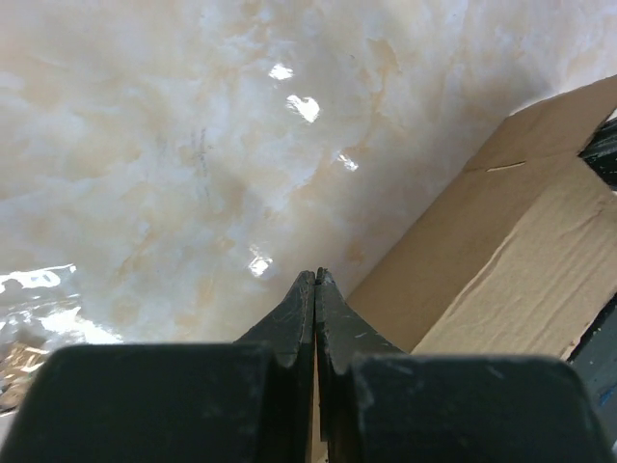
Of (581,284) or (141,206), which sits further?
(141,206)

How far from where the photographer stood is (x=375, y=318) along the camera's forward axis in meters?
0.185

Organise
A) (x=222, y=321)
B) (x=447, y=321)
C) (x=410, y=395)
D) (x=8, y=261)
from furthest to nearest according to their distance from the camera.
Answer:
1. (x=222, y=321)
2. (x=8, y=261)
3. (x=447, y=321)
4. (x=410, y=395)

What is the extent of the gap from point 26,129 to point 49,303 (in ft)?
0.262

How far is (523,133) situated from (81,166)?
22.7 cm

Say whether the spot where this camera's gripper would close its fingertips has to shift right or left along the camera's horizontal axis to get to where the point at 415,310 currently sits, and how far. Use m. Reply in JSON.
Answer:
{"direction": "right", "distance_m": 0.043}

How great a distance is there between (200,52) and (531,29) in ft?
0.683

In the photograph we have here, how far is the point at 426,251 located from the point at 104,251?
0.161 meters

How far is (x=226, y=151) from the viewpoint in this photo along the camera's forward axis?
0.627 feet

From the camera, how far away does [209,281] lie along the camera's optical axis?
7.93 inches

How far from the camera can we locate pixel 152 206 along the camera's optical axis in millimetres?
184

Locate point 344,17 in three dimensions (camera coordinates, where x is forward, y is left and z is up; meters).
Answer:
(0.197, -0.016, 0.113)

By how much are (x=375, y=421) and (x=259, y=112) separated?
18.2 centimetres

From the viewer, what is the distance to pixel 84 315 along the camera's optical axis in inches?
7.23

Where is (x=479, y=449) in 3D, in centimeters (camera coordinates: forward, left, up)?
(2.9, -1.3, -1.7)

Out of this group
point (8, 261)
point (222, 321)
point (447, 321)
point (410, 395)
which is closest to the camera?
point (410, 395)

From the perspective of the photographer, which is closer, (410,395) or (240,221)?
(410,395)

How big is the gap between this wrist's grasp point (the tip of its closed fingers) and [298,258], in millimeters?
68

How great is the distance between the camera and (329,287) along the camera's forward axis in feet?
0.400

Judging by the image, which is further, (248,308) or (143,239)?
(248,308)

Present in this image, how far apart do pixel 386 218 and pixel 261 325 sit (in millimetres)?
153

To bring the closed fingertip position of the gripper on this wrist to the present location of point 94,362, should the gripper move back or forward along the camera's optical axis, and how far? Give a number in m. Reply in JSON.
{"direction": "back", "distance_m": 0.116}

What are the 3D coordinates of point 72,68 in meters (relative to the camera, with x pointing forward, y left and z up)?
(0.162, 0.105, 0.071)

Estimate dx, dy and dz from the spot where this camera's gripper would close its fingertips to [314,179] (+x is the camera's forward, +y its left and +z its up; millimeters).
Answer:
(61, 0, 48)

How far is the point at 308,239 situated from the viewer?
0.708 ft

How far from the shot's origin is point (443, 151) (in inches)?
9.25

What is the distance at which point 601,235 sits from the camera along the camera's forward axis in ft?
0.496
